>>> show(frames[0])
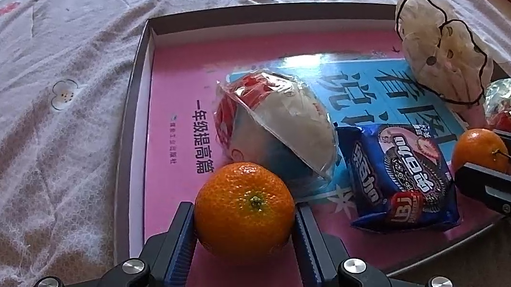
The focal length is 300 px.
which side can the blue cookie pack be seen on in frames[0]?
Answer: right
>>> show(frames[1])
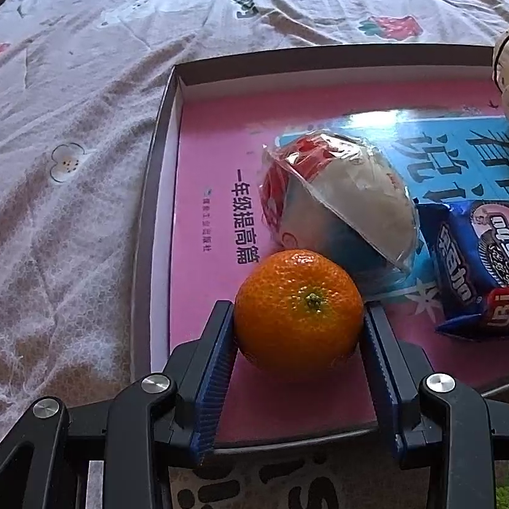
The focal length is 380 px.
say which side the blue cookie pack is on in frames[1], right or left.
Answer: right
